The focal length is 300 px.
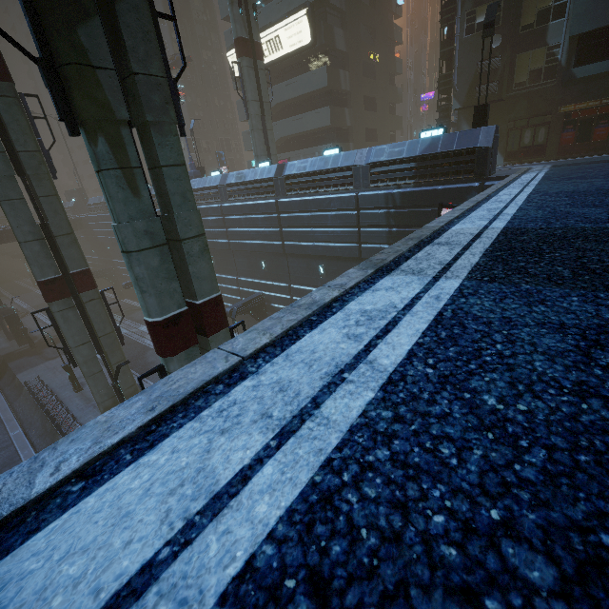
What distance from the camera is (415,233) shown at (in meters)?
4.53

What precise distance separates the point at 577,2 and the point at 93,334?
30.3 metres

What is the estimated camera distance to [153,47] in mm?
6746

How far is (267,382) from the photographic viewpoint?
5.53ft

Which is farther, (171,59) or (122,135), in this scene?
(171,59)

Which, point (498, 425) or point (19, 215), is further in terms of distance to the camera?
point (19, 215)

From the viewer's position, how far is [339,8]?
26.5m

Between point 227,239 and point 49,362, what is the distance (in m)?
21.3

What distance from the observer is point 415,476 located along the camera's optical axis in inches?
41.7

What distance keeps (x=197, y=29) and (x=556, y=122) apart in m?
49.2

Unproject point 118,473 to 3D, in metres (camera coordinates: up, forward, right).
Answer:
(-0.70, 1.27, -0.77)

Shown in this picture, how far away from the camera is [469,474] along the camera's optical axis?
104 cm

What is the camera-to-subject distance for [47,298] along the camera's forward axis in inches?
571

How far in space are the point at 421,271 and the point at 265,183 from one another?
1984cm

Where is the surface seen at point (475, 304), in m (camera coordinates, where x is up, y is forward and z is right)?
(0.00, 2.21, 1.24)

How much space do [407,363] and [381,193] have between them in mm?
15687

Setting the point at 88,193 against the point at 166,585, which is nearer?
the point at 166,585

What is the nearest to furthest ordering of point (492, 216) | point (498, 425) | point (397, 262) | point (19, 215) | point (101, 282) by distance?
point (498, 425), point (397, 262), point (492, 216), point (19, 215), point (101, 282)

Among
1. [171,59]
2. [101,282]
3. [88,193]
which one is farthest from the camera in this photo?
[88,193]

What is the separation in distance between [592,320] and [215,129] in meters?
57.0

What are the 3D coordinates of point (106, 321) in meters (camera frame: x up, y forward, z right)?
(-0.90, 16.52, -10.76)

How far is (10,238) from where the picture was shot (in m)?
38.0

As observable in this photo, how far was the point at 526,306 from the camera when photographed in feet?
6.82
